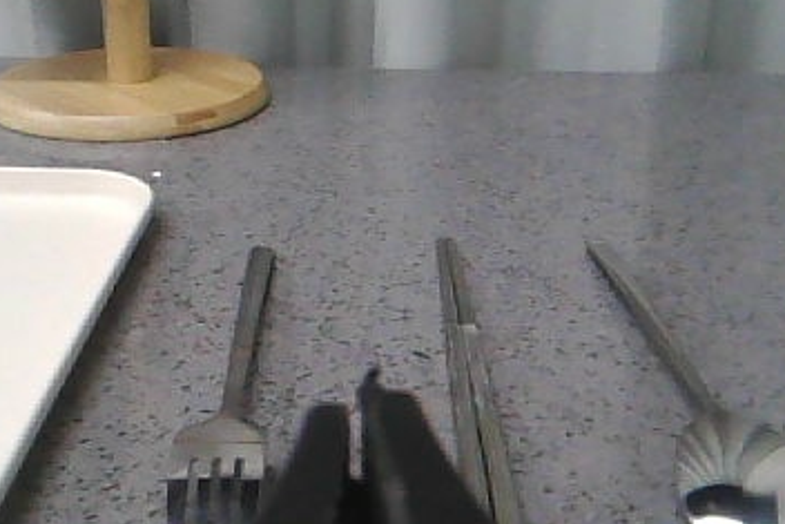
To bring the shiny spoon handle near (690, 382) to the fork near (219, 451), is the motion to the right or to the left in the image? Answer: Left
Would the fingertips overshoot the level of the fork near (219, 451) were the gripper moved 2 inches forward along its axis? Answer: No
